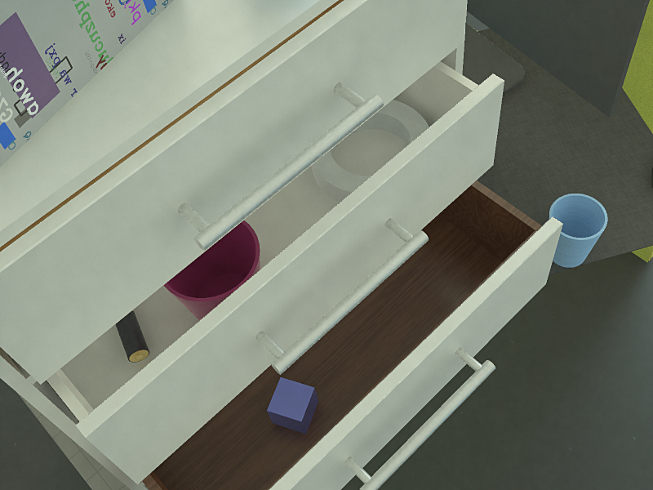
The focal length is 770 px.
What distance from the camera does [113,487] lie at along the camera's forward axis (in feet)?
2.842

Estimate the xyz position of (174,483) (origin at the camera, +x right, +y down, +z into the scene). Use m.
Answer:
(-0.142, 0.222, 0.720)

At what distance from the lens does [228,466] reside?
2.374 feet

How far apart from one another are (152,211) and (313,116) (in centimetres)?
13.8

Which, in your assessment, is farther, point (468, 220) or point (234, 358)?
point (468, 220)

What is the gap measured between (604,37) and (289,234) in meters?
0.411

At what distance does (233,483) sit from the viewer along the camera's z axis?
2.344 ft

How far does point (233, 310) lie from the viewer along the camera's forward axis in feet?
1.774

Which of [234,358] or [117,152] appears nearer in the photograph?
[117,152]

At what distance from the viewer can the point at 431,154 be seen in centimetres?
61.6

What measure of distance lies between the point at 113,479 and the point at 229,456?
0.708 ft

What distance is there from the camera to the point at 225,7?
1.647 feet

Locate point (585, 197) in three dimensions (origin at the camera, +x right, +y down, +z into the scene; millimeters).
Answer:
(306, -56, 914)

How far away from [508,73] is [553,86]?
66 mm

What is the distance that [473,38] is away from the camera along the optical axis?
1.166 metres

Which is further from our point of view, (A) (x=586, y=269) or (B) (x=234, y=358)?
(A) (x=586, y=269)

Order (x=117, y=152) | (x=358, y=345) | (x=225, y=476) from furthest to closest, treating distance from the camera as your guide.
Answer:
1. (x=358, y=345)
2. (x=225, y=476)
3. (x=117, y=152)

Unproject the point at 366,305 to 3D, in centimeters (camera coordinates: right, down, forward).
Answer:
(4.2, 6.2, 80.0)

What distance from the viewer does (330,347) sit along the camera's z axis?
2.553 ft

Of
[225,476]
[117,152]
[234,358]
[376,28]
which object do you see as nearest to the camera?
[117,152]

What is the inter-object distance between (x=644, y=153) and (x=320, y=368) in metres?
0.563

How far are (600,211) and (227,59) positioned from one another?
58.1 cm

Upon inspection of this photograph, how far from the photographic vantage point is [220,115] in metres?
0.476
